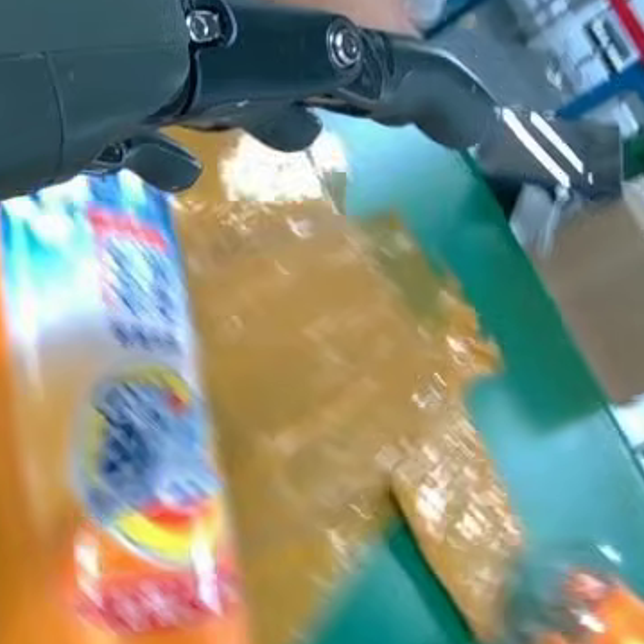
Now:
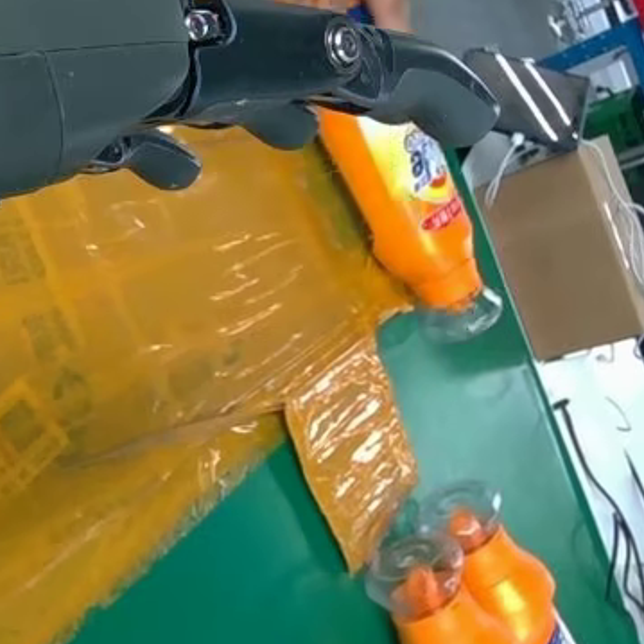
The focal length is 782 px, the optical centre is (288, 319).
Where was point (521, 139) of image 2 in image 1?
[563, 193]
